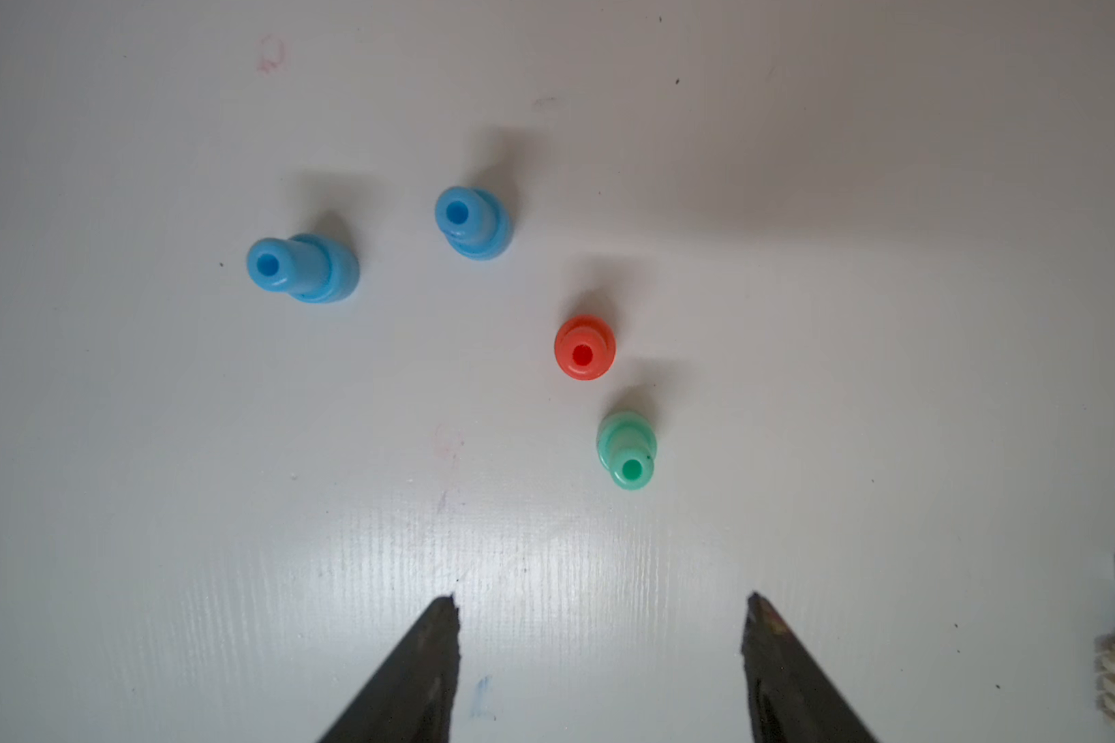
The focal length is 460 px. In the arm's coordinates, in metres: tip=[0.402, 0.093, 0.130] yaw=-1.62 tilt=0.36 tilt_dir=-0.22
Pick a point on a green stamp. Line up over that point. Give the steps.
Green stamp: pixel (626, 455)
Spot straight below the gripper: (587, 456)
Offset right in the picture ≈ 0.013 m
Offset up in the picture ≈ 0.012 m
Picture right, in the arm's axes = (cos(yaw), sin(yaw)) = (cos(-1.62), sin(-1.62)) = (-0.049, -0.999)
Picture up, in the arm's axes = (-sin(yaw), cos(yaw)) = (0.999, -0.049)
Move = offset right * picture right + offset up * picture up = 0.013 * (-0.049, -0.999) + 0.012 * (0.999, -0.049) = (0.011, -0.014) m
Target = tip + move = (0.402, 0.093) + (0.011, -0.014) = (0.413, 0.079) m
Length of the move = sqrt(0.011^2 + (-0.014)^2) = 0.018 m
Lined up before moving (within 0.02 m)? 0.018 < 0.02, so yes
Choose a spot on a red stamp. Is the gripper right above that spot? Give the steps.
Red stamp: pixel (585, 350)
Spot straight below the gripper: (587, 456)
Offset right in the picture ≈ -0.002 m
Offset up in the picture ≈ 0.049 m
Picture right, in the arm's axes = (cos(yaw), sin(yaw)) = (cos(-1.62), sin(-1.62)) = (-0.049, -0.999)
Picture up, in the arm's axes = (-sin(yaw), cos(yaw)) = (0.999, -0.049)
Move = offset right * picture right + offset up * picture up = -0.002 * (-0.049, -0.999) + 0.049 * (0.999, -0.049) = (0.049, 0.000) m
Target = tip + move = (0.402, 0.093) + (0.049, 0.000) = (0.451, 0.093) m
Length of the move = sqrt(0.049^2 + 0.000^2) = 0.049 m
Lined up (within 0.02 m)? 0.049 >= 0.02, so no
